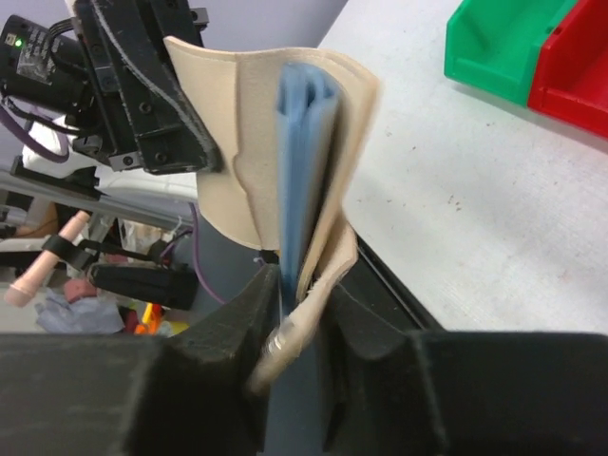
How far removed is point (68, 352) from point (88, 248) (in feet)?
3.10

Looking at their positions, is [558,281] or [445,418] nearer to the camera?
[445,418]

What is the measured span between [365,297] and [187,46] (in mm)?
415

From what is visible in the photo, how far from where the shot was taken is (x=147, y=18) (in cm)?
21.2

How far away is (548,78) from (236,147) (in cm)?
35.5

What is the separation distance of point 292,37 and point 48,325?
8.436 feet

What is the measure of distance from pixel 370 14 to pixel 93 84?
56.1 cm

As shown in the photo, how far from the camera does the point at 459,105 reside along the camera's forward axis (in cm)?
48.2

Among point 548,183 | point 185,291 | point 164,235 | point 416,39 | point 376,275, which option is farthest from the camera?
point 164,235

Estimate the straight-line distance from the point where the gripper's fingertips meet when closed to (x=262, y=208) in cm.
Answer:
4.3

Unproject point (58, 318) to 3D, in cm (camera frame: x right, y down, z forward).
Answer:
(-160.8, 60.9, 244.3)

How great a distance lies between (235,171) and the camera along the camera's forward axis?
0.577 feet

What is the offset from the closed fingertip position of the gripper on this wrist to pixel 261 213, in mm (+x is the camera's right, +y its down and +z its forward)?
(-16, -25, 31)

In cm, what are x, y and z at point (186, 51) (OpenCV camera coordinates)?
(-5.1, -7.7, 16.4)

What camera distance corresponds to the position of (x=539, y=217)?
38.7 centimetres

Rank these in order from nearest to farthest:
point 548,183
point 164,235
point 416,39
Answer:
point 548,183 → point 416,39 → point 164,235

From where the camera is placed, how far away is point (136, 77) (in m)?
0.22

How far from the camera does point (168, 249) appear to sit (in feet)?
2.98

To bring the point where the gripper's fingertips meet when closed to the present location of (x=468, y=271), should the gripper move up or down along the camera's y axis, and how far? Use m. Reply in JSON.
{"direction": "down", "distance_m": 0.032}

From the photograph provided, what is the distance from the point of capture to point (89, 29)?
20.8 cm

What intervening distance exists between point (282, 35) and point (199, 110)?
0.63 metres

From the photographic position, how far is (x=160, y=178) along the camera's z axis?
53.8 cm

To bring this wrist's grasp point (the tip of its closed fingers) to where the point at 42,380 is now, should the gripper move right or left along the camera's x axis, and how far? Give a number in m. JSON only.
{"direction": "left", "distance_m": 0.019}

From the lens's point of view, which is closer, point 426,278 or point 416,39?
point 426,278

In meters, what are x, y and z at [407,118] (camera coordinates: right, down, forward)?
(0.151, -0.156, 0.537)

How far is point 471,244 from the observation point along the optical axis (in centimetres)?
42.9

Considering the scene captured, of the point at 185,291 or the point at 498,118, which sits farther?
the point at 185,291
